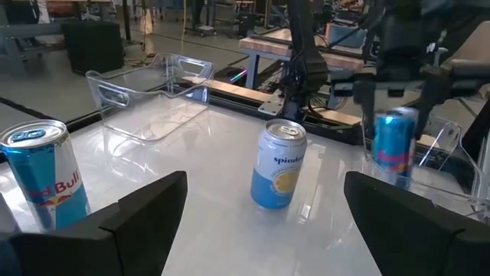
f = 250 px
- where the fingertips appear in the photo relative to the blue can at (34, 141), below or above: below
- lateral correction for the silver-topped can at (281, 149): 3.2cm right
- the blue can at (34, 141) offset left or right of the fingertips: 21.4cm left
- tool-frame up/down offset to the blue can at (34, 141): 2.6cm down
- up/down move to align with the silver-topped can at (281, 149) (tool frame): 6.2cm down
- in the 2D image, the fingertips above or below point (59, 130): below
